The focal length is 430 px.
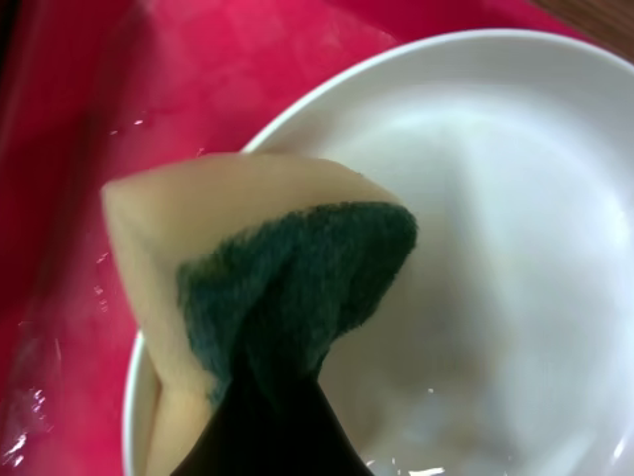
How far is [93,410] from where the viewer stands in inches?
4.17

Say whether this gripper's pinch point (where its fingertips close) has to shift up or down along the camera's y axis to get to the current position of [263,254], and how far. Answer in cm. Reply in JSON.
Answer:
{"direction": "up", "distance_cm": 3.1}

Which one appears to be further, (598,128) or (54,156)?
(598,128)

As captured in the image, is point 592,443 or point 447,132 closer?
point 447,132

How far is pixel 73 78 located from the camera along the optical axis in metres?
0.089

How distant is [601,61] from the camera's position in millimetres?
112

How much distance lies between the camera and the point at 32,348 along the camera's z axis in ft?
0.323

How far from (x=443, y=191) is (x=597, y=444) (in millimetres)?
114

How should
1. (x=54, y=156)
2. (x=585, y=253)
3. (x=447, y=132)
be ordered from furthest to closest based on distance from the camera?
(x=585, y=253) → (x=447, y=132) → (x=54, y=156)

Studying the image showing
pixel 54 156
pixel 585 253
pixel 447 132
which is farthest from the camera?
pixel 585 253

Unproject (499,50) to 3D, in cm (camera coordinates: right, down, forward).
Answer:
(4.4, -4.5, 10.7)

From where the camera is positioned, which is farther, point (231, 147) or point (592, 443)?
point (592, 443)

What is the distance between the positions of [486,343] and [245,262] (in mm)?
95

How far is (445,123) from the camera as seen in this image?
120mm

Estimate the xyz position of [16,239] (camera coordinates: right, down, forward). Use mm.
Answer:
(-67, 0, 90)

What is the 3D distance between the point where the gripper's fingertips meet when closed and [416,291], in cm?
5.4

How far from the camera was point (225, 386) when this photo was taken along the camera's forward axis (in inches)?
3.10

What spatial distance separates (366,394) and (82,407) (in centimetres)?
7.8

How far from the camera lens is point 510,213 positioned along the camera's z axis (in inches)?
5.22

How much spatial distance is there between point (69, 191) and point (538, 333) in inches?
5.71

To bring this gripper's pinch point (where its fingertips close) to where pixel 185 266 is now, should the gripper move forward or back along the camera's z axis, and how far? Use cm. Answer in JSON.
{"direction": "back", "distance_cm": 1.9}

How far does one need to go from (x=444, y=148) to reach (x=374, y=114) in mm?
24

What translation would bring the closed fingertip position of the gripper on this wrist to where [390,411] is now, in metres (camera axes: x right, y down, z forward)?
(0.032, 0.018, 0.037)

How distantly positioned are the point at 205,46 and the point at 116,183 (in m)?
0.039

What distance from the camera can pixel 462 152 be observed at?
0.124m

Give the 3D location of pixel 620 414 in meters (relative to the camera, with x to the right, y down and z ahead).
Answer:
(0.107, 0.063, 0.161)

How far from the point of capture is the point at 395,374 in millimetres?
130
